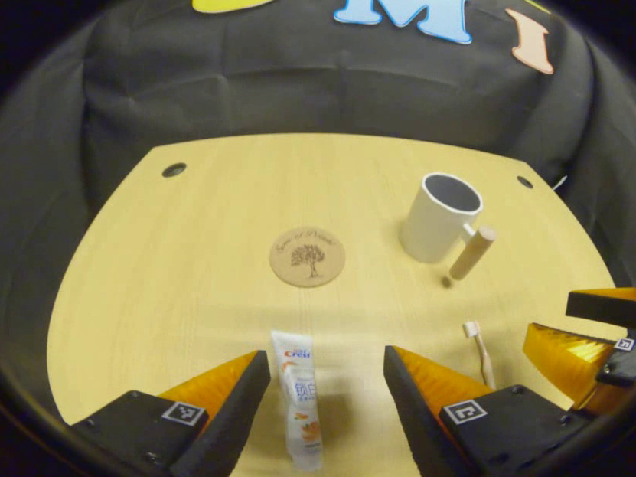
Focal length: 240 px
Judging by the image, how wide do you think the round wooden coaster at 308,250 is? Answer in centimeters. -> 9.6 centimeters
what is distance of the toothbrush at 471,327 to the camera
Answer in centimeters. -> 24.4 centimeters
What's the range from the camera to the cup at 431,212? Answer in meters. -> 0.258 meters
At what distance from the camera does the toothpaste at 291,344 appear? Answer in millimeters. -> 213 millimeters
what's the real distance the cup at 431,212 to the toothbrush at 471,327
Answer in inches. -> 6.5 inches
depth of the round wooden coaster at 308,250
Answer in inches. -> 12.4 inches
